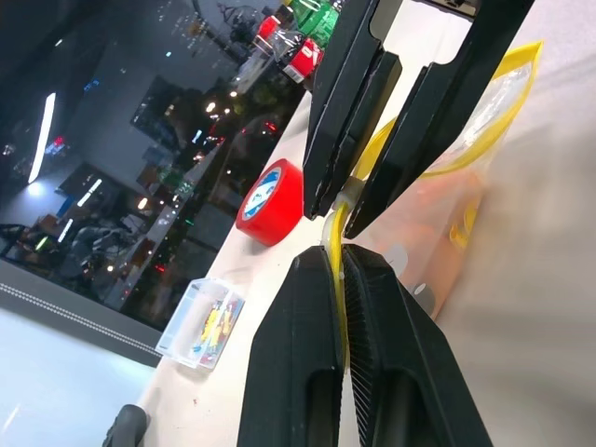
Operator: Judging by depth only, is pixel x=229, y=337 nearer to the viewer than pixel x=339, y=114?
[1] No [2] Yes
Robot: [1]
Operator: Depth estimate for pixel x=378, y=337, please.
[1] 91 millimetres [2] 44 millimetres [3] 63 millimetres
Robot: [3]
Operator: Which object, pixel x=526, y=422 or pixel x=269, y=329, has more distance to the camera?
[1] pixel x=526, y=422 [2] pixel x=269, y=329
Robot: [1]
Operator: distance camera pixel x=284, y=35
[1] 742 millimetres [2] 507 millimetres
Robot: [2]
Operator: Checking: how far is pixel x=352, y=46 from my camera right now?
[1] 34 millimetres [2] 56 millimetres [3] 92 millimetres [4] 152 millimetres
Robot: [3]
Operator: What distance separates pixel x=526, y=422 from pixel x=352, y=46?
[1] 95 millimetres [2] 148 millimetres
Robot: [2]
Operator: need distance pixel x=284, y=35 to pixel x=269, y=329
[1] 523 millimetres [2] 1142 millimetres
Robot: [1]
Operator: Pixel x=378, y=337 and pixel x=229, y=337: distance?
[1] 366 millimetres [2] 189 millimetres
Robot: [1]
